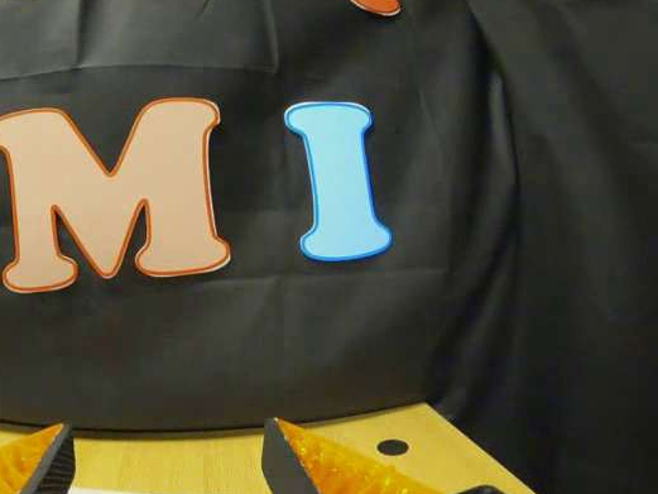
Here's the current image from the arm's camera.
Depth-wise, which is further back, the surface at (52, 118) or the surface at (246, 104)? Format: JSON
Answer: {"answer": "surface at (246, 104)"}
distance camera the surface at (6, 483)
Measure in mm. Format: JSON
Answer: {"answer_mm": 70}
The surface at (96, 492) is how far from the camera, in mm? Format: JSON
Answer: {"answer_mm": 356}
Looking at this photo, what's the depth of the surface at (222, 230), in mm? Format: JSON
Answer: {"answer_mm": 545}
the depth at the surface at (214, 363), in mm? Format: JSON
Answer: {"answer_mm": 547}
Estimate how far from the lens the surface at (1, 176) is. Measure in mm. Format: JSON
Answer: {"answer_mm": 402}
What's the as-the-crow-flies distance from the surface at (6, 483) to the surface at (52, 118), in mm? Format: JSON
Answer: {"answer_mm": 535}
